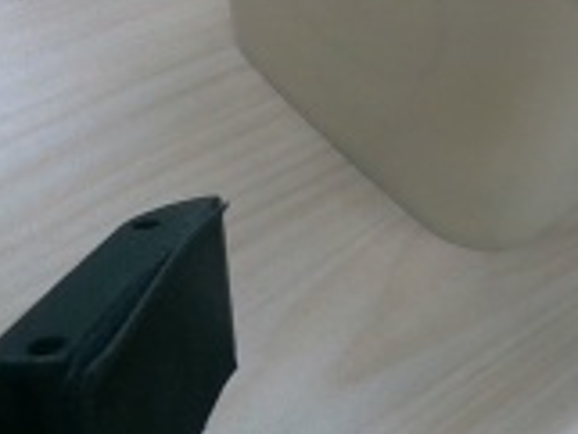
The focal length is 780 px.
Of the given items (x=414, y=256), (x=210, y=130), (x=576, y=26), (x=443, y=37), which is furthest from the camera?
(x=210, y=130)

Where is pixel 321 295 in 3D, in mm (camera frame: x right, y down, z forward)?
(10, 22, 225)

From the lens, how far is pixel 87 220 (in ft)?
0.794

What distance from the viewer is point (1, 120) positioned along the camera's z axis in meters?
0.266

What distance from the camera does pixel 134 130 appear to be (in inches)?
10.34

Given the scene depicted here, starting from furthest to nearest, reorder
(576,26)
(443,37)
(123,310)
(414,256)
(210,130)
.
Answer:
(210,130) > (414,256) > (443,37) > (576,26) > (123,310)

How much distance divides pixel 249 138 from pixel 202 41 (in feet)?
0.160

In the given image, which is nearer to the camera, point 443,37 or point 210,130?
point 443,37

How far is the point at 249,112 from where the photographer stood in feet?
0.875

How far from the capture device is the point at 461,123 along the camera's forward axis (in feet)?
0.642

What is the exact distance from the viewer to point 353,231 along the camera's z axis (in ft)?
0.781

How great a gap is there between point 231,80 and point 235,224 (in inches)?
2.39

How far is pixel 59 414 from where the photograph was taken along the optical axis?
7.1 centimetres

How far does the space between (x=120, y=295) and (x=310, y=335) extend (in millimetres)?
142

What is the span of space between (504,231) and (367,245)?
1.61 inches

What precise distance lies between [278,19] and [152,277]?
17.3 cm

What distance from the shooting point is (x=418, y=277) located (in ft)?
0.747

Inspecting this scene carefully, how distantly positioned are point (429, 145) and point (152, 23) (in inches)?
5.05

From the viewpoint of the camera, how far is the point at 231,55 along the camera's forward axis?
283 millimetres

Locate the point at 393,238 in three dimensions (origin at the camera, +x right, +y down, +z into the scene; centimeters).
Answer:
(3.2, 0.7, 23.6)

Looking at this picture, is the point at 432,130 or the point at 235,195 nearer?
the point at 432,130

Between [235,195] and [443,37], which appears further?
[235,195]

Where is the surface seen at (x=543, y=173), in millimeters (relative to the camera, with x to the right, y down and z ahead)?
(68, -11, 201)
